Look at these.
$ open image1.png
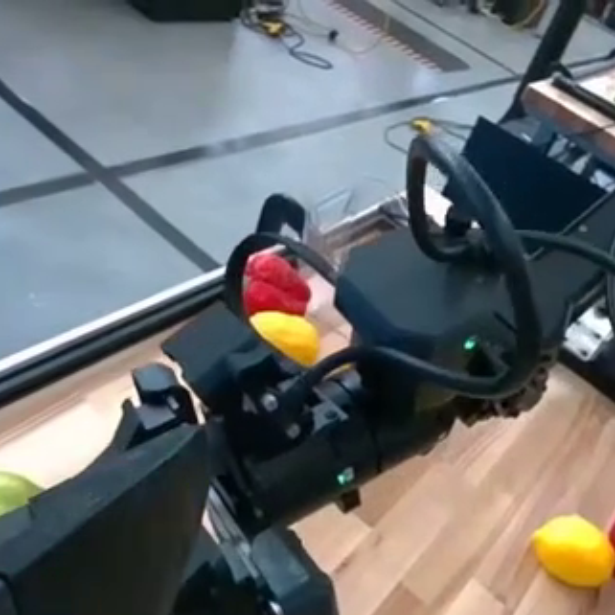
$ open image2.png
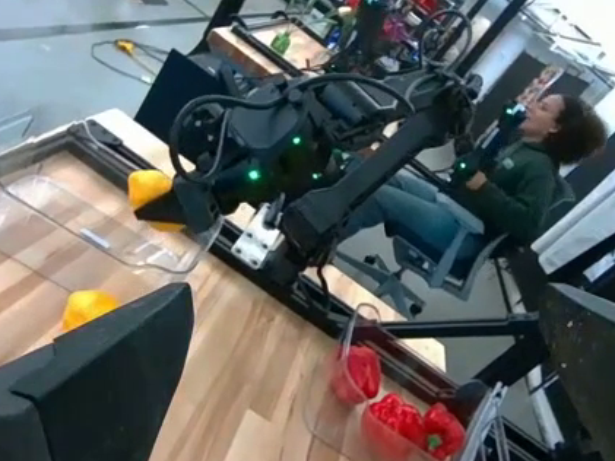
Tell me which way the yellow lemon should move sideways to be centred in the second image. Right.
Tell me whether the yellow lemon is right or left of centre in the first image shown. Right.
